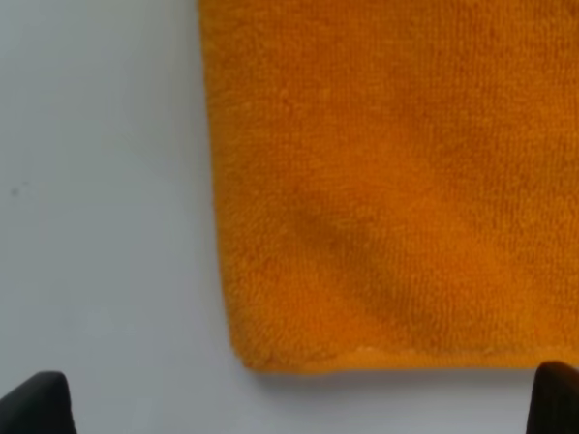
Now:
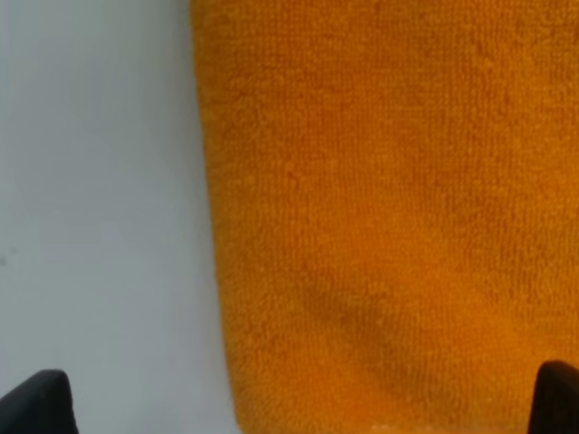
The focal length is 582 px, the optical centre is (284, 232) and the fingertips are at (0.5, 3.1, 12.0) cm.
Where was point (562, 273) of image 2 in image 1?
[543, 203]
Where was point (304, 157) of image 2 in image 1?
[298, 85]
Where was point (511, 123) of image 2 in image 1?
[496, 56]
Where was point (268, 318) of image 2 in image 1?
[262, 241]
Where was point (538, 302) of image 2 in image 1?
[520, 231]
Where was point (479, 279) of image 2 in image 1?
[464, 209]
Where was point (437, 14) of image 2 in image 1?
out of view
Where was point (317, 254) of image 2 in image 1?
[308, 178]
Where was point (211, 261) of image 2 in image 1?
[209, 190]
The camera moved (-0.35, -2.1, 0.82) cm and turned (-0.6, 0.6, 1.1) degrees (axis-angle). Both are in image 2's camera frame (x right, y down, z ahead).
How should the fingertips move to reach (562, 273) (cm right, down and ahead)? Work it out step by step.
Match in image 1: (543, 203)
Lens distortion: small
Corrected for the turn = (543, 203) rotated by (0.6, -0.6, -1.1) degrees = (535, 192)
Parallax in y = 192 - 273 = -81 px
Pixels from centre = 192 - 232 = -40 px
Depth = (focal length × move down - pixels from centre × move ahead) / parallax = (582 × (-2.1) - (-40) × 0.82) / (-81) = (-1222.2 - (-32.8)) / (-81) = -1189.4 / (-81) = 14.7 cm
Right of the camera = (x - centre x) × depth / focal length = (562 - 284) × 14.7 / 582 = 7.0 cm
Down from the camera = (y - centre y) × depth / focal length = (273 - 232) × 14.7 / 582 = 1.0 cm
From the fingertips = (right, down, depth) - fingertips = (7.0, 1.0, 14.7) - (0.5, 3.1, 12.0) = (6.5, -2.1, 2.7) cm
Is that point where the fingertips would close? no
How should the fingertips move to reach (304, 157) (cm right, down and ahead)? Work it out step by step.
Match in image 1: (298, 85)
Lens distortion: small
Corrected for the turn = (298, 85) rotated by (0.6, -0.6, -1.1) degrees = (289, 78)
Parallax in y = 78 - 157 = -79 px
Pixels from centre = 78 - 232 = -154 px
Depth = (focal length × move down - pixels from centre × move ahead) / parallax = (582 × (-2.1) - (-154) × 0.82) / (-79) = (-1222.2 - (-126.28)) / (-79) = -1095.92 / (-79) = 13.9 cm
Right of the camera = (x - centre x) × depth / focal length = (304 - 284) × 13.9 / 582 = 0.5 cm
Down from the camera = (y - centre y) × depth / focal length = (157 - 232) × 13.9 / 582 = -1.8 cm
From the fingertips = (right, down, depth) - fingertips = (0.5, -1.8, 13.9) - (0.5, 3.1, 12.0) = (0.0, -4.9, 1.9) cm
Is that point where the fingertips would close? no
